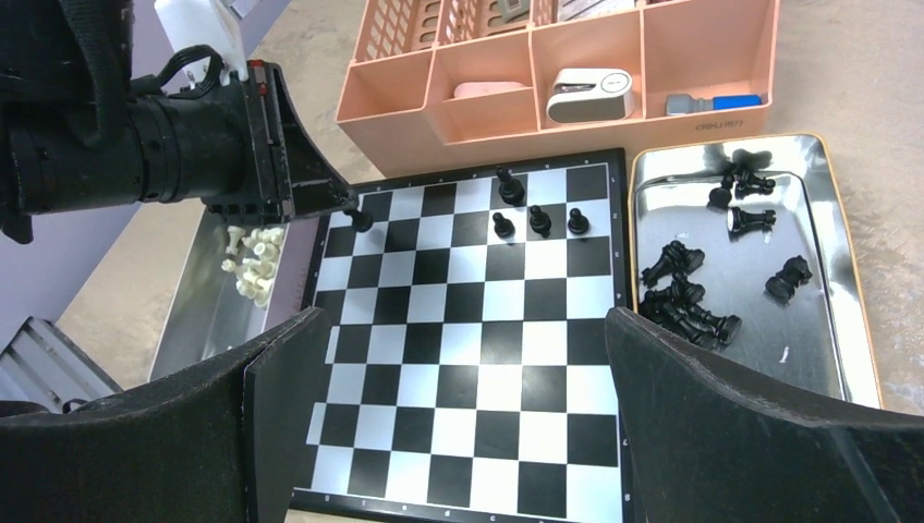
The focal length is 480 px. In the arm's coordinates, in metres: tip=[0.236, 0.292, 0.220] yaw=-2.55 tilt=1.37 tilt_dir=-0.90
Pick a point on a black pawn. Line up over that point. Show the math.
Black pawn: at (579, 226)
Where the gripper would land: (569, 415)
Offset right in the image: about 0.020 m
Offset up in the image: about 0.134 m
Image right, in the arm's axes = (cos(yaw), sin(yaw)) = (cos(-2.55), sin(-2.55)) = (-0.830, -0.558)
Image up, in the arm's axes = (-sin(yaw), cos(yaw)) = (0.558, -0.830)
Move = offset right * image right + offset up * image up = 0.020 * (-0.830, -0.558) + 0.134 * (0.558, -0.830) = (0.058, -0.122) m
New position = tip + move = (0.236, 0.292) + (0.058, -0.122) = (0.294, 0.170) m
Distance to move = sqrt(0.058^2 + (-0.122)^2) = 0.135 m
Lined up before moving (within 0.02 m)? 0.135 >= 0.02, so no
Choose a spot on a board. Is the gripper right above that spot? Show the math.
Board: at (466, 430)
Where the gripper would land: (569, 415)
Offset right in the image: about -0.072 m
Offset up in the image: about -0.007 m
Image right, in the arm's axes = (cos(yaw), sin(yaw)) = (cos(-2.55), sin(-2.55)) = (-0.830, -0.558)
Image up, in the arm's axes = (-sin(yaw), cos(yaw)) = (0.558, -0.830)
Move = offset right * image right + offset up * image up = -0.072 * (-0.830, -0.558) + (-0.007) * (0.558, -0.830) = (0.056, 0.046) m
New position = tip + move = (0.236, 0.292) + (0.056, 0.046) = (0.292, 0.338) m
Distance to move = sqrt(0.056^2 + 0.046^2) = 0.072 m
Lined up (within 0.02 m)? 0.072 >= 0.02, so no
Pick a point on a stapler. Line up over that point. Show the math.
Stapler: at (592, 92)
Where the gripper would land: (569, 415)
Offset right in the image: about 0.046 m
Offset up in the image: about 0.228 m
Image right, in the arm's axes = (cos(yaw), sin(yaw)) = (cos(-2.55), sin(-2.55)) = (-0.830, -0.558)
Image up, in the arm's axes = (-sin(yaw), cos(yaw)) = (0.558, -0.830)
Move = offset right * image right + offset up * image up = 0.046 * (-0.830, -0.558) + 0.228 * (0.558, -0.830) = (0.089, -0.215) m
New position = tip + move = (0.236, 0.292) + (0.089, -0.215) = (0.325, 0.077) m
Distance to move = sqrt(0.089^2 + (-0.215)^2) = 0.233 m
Lined up before moving (within 0.02 m)? 0.233 >= 0.02, so no
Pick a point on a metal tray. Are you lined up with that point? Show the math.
Metal tray: at (803, 343)
Where the gripper would land: (569, 415)
Offset right in the image: about 0.146 m
Offset up in the image: about 0.037 m
Image right, in the arm's axes = (cos(yaw), sin(yaw)) = (cos(-2.55), sin(-2.55)) = (-0.830, -0.558)
Image up, in the arm's axes = (-sin(yaw), cos(yaw)) = (0.558, -0.830)
Move = offset right * image right + offset up * image up = 0.146 * (-0.830, -0.558) + 0.037 * (0.558, -0.830) = (-0.101, -0.112) m
New position = tip + move = (0.236, 0.292) + (-0.101, -0.112) = (0.135, 0.180) m
Distance to move = sqrt((-0.101)^2 + (-0.112)^2) = 0.151 m
Lined up (within 0.02 m)? 0.151 >= 0.02, so no
